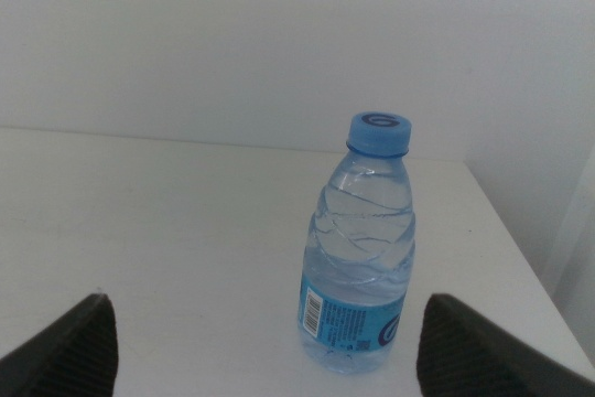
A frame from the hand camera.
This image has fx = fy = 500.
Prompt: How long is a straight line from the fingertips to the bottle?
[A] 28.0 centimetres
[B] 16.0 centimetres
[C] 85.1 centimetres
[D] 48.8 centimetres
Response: B

